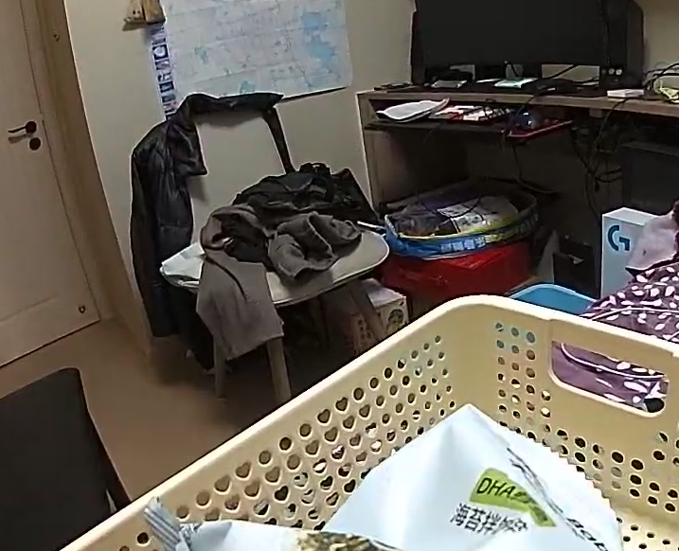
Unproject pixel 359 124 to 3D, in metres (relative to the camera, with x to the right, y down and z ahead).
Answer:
(0.068, -0.607, 2.283)

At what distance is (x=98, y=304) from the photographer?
268.3 centimetres

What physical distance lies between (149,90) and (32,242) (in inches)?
42.43

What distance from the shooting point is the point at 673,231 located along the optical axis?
1109mm

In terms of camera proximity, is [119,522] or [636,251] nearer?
[119,522]

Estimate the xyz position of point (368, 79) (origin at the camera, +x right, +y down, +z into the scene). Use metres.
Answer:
(0.100, -0.790, 2.250)

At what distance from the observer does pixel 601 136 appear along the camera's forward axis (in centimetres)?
151.7

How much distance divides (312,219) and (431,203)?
24.15 inches

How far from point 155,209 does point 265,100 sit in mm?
482

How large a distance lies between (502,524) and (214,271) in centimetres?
136.0

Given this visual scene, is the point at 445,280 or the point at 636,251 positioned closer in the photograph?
the point at 636,251

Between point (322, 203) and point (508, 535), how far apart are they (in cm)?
142.9

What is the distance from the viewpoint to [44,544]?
2.053 feet

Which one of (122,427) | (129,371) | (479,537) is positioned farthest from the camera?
(129,371)

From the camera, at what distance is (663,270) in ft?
3.38

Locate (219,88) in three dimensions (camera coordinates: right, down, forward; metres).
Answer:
(-0.430, -0.675, 1.978)

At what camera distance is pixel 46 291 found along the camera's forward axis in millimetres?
2551

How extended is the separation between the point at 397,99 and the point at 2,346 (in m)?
2.10

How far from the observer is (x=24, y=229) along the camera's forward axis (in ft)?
7.96

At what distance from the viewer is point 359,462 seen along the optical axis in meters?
0.29

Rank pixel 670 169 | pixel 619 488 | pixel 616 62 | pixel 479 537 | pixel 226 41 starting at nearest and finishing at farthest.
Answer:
pixel 479 537
pixel 619 488
pixel 670 169
pixel 616 62
pixel 226 41

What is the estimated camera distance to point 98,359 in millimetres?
2322

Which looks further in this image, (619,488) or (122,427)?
(122,427)
